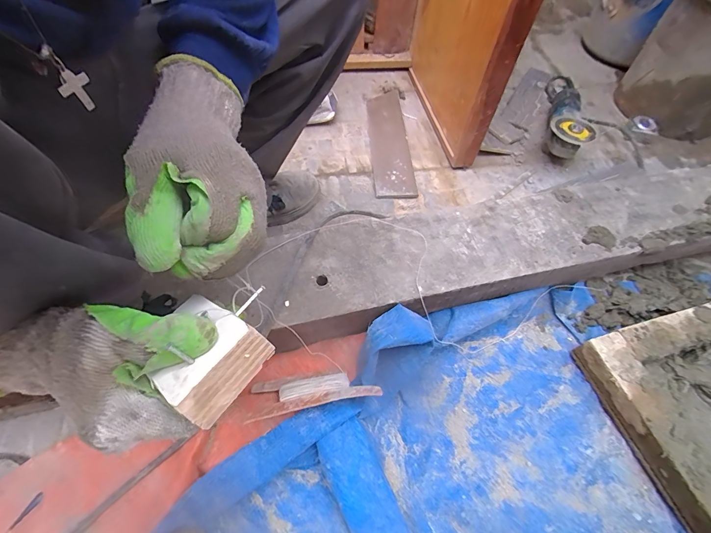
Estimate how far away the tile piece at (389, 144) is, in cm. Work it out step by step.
Edges: (377, 95), (398, 198)
Real size ≈ 24.3 cm
Size in the image = √((398 - 377)² + (198 - 95)²) = 105 px
Focal length ≈ 350 px
Depth = focal length · real size / size in the image = 350 · 24.3 / 105 = 81.0 cm
